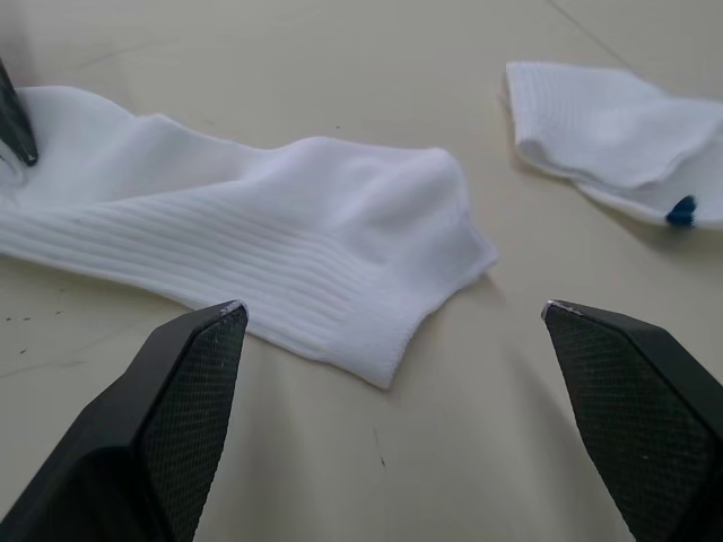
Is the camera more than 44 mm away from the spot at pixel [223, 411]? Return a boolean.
True

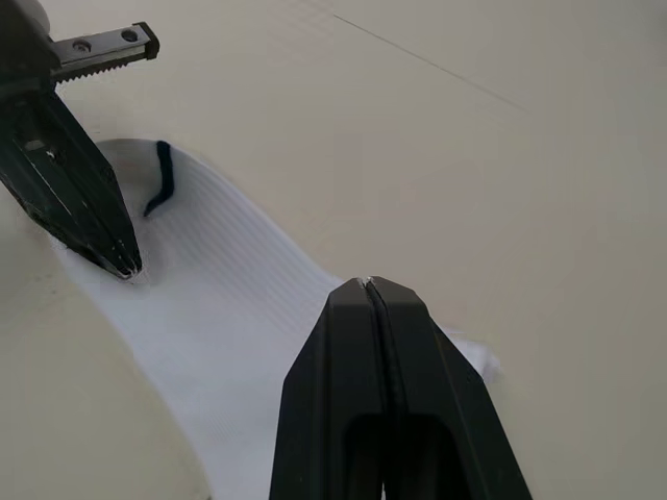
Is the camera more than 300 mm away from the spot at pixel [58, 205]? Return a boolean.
False

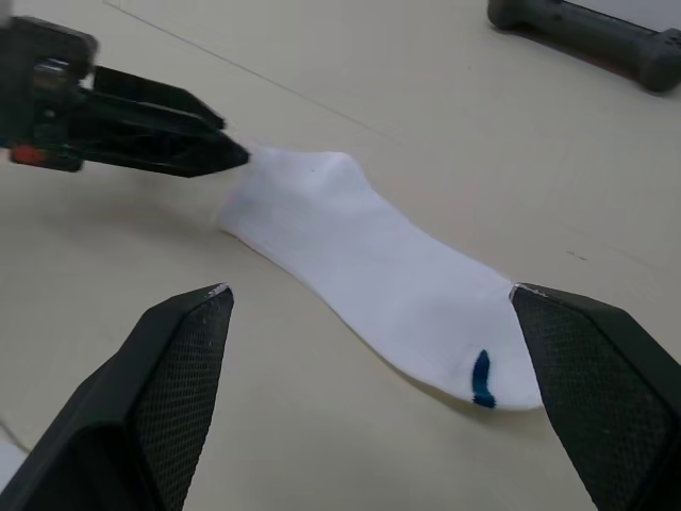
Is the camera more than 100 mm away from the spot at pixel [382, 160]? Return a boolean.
True

